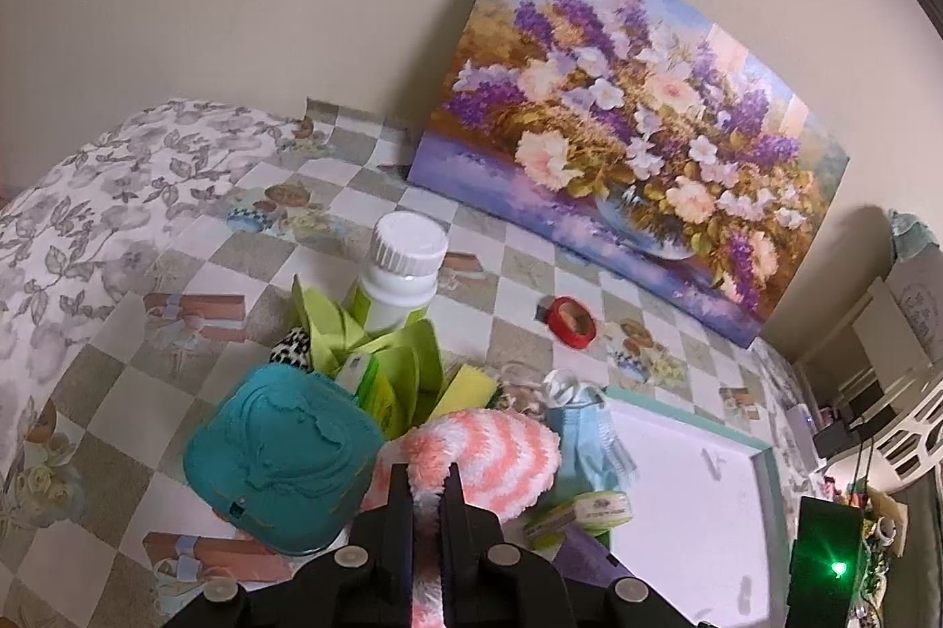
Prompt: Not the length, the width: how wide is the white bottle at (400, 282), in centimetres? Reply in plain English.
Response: The white bottle at (400, 282) has a width of 5.1 cm.

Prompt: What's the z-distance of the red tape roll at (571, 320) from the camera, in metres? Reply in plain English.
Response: Along the camera's viewing axis, the red tape roll at (571, 320) is 0.422 m out.

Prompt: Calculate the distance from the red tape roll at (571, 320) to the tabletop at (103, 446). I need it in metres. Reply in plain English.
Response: The tabletop at (103, 446) lies at a distance from the red tape roll at (571, 320) of about 0.442 m.

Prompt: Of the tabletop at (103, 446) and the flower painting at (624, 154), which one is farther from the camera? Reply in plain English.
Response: Of the pair the flower painting at (624, 154) and the tabletop at (103, 446), the one farther out is the flower painting.

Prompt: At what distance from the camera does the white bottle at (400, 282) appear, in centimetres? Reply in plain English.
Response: The z-distance from the camera to the white bottle at (400, 282) is 27.0 cm.

